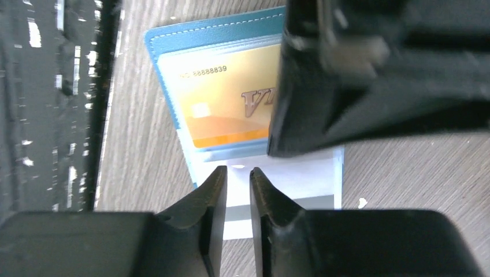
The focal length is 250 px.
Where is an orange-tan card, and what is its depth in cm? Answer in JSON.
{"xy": [220, 85], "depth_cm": 13.2}
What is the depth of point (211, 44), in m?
0.123
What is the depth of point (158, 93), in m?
0.147
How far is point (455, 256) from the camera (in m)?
0.030
